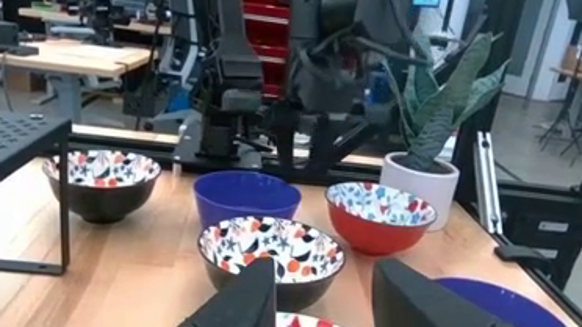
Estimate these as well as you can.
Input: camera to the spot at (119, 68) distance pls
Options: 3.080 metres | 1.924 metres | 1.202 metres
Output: 1.924 metres
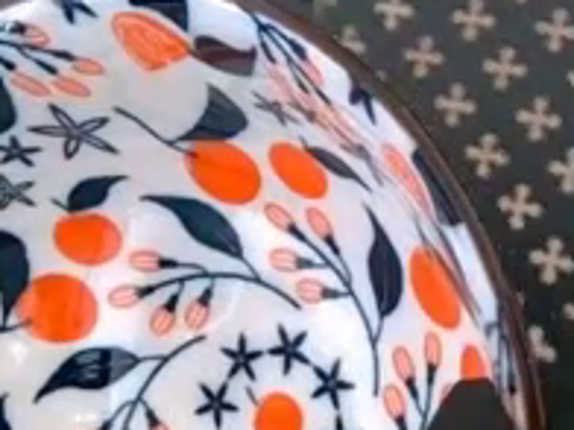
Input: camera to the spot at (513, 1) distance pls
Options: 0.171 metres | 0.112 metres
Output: 0.171 metres
